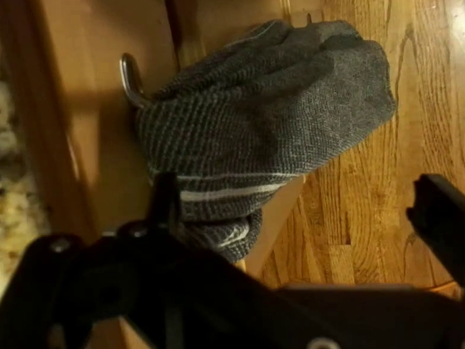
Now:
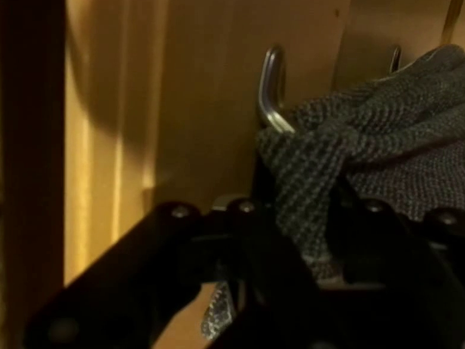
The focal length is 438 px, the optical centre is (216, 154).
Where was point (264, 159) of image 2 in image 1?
moved
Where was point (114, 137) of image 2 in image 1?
moved
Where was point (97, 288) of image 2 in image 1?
on the gripper
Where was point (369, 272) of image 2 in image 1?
on the gripper
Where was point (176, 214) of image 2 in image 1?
on the gripper
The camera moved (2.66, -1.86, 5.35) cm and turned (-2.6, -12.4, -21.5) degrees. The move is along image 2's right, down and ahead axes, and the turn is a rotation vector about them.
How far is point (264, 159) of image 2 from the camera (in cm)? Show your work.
Match in image 1: it moved, so can't triangulate
Estimated depth ≈ 16.3 cm
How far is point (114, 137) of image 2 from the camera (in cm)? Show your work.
Match in image 1: it moved, so can't triangulate
Estimated depth ≈ 12.8 cm
